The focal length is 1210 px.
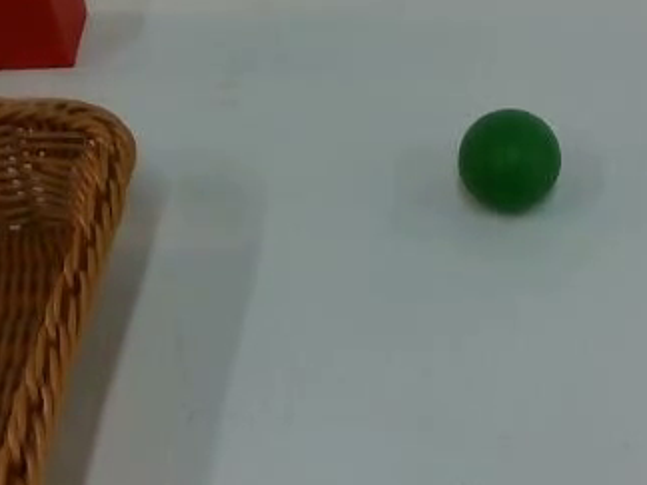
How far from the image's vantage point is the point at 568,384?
473 mm

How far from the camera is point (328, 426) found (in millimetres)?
469

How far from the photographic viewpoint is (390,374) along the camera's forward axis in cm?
48.4

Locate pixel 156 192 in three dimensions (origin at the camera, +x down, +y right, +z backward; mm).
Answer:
(-23, -77, -568)

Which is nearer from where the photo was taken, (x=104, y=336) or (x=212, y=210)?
(x=104, y=336)

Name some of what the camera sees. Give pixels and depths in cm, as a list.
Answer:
- ball [512, 160]: 51.6 cm

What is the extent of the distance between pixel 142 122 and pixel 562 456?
27.2cm

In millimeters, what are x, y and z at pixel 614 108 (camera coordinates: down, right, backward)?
(-63, 137, -581)

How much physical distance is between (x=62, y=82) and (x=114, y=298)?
0.505 ft

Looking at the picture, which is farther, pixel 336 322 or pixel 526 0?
pixel 526 0

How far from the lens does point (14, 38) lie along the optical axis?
0.62 meters

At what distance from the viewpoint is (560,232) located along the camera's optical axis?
529 mm

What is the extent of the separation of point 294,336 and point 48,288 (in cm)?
10.6

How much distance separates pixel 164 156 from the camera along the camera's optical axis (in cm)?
58.4

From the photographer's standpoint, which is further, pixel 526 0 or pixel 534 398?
pixel 526 0

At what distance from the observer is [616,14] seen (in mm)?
629

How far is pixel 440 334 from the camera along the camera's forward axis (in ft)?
1.63

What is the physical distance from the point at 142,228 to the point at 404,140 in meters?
0.13
